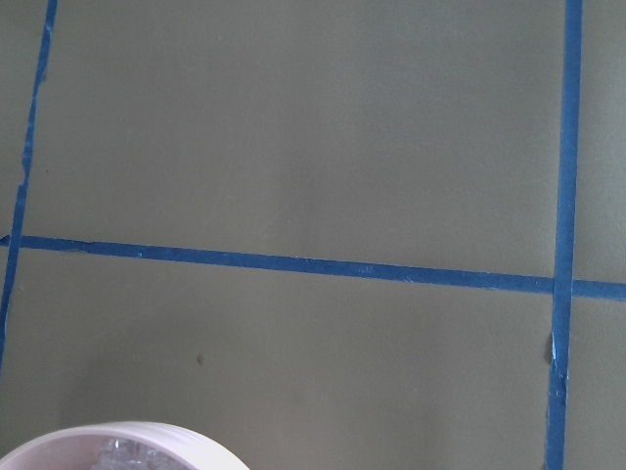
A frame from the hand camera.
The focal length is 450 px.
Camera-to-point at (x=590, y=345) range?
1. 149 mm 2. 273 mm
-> 2
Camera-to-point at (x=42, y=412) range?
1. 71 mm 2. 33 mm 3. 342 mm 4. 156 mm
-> 3
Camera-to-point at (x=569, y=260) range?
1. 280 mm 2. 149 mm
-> 1
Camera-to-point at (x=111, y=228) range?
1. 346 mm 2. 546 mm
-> 1
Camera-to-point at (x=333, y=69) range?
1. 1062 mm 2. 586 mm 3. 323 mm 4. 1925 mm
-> 3
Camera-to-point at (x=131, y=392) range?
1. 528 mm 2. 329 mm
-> 2
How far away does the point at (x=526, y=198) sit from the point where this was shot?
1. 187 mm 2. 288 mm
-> 2
